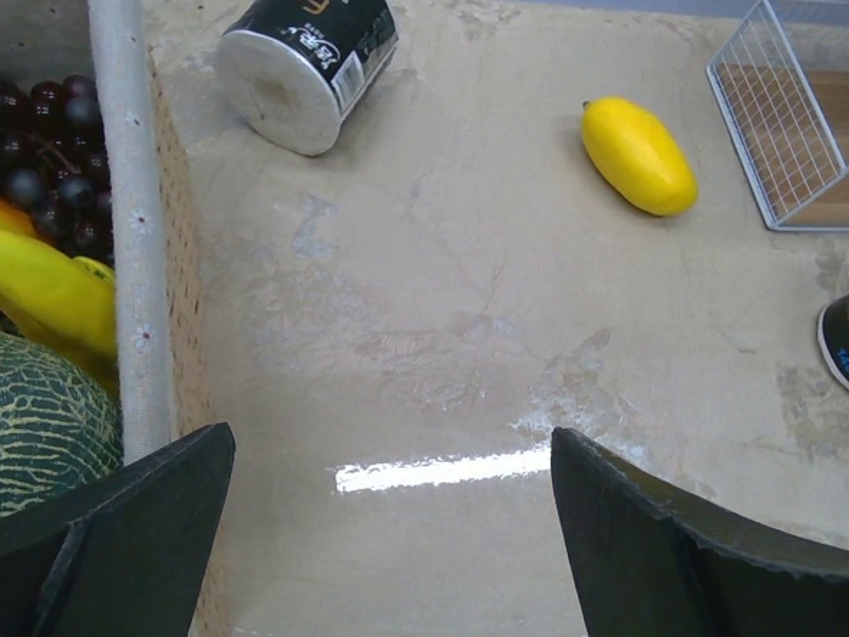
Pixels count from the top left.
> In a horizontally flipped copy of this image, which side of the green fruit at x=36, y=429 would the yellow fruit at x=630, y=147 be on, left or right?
left
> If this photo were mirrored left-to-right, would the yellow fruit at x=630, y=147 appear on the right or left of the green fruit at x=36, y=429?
left
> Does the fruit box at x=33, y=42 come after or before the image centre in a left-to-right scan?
before
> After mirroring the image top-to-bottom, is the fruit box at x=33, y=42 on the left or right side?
left
